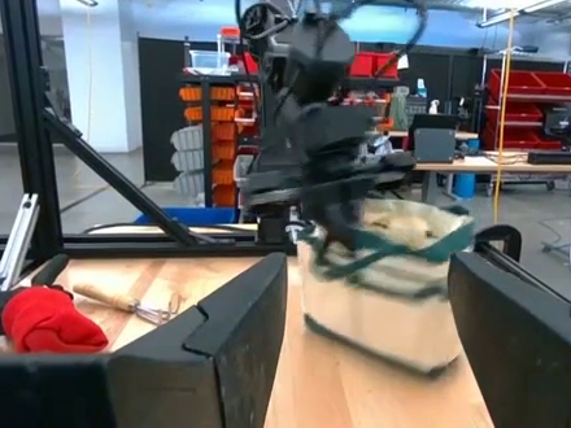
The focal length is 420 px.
Along the line the hand is pointing, how far ahead of the fingertips does the red glove at [44, 323] lie? Use inches. 9.1
The red glove at [44, 323] sits on which side of the fingers, left or right? left
camera image wise should i go up or down to be aiming at the red glove at [44, 323] down
